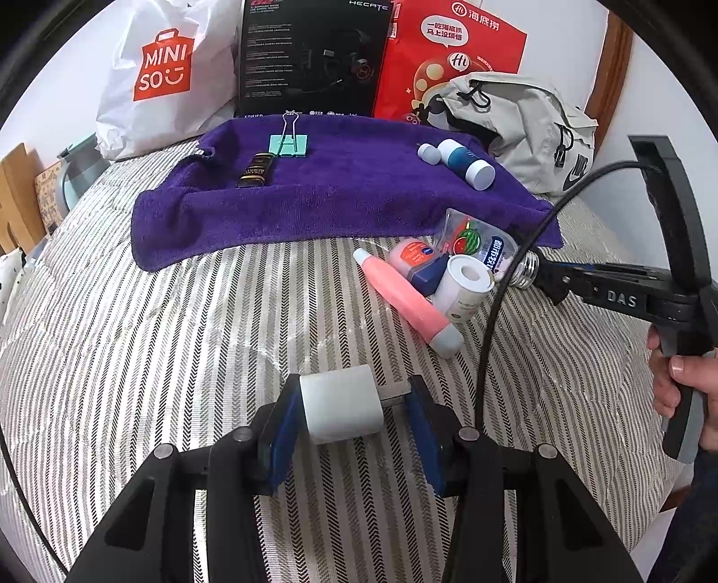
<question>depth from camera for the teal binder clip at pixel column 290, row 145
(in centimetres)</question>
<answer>Depth: 25.5 cm.</answer>
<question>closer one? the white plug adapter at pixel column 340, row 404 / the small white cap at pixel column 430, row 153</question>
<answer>The closer one is the white plug adapter.</answer>
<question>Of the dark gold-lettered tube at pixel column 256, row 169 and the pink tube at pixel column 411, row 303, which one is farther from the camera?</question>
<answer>The dark gold-lettered tube is deeper.</answer>
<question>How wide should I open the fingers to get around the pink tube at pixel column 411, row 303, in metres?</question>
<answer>I'd put it at 0.016 m.</answer>
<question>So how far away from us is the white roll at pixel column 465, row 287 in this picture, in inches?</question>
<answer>5.5 in or so.</answer>
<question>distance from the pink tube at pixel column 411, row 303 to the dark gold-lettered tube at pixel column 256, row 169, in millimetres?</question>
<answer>Close to 187 mm.</answer>
